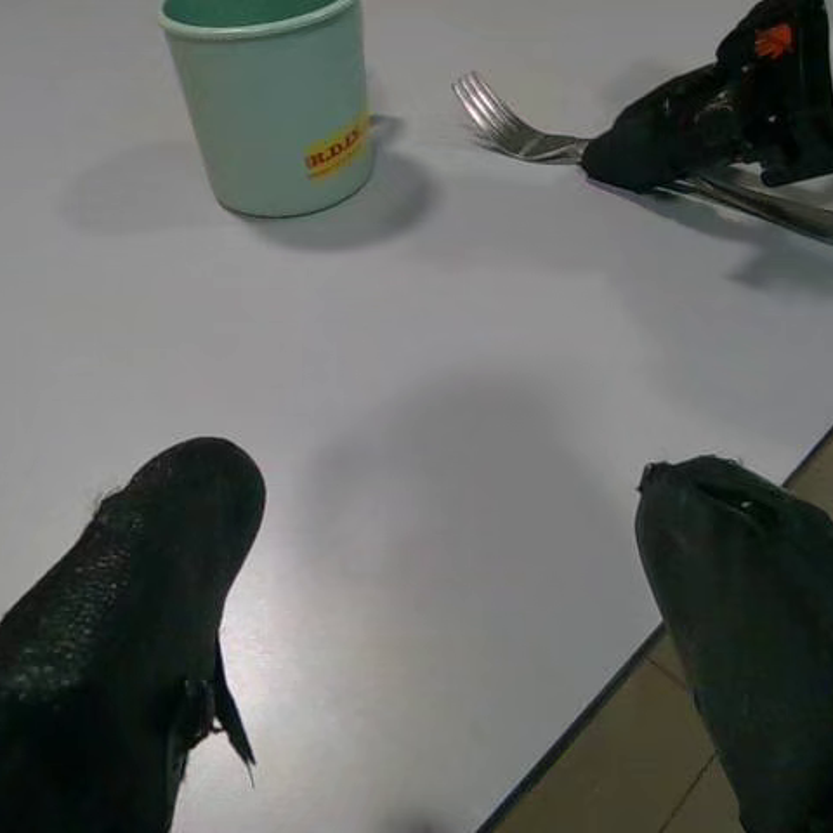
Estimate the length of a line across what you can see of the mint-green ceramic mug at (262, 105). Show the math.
Physical span ≈ 7.0 cm
Endpoints: (190, 111), (364, 97)
Span in pixels = √((364 - 190)² + (111 - 97)²) = 175 px
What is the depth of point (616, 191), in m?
0.288
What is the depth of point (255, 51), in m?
0.244
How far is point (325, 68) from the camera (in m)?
0.259
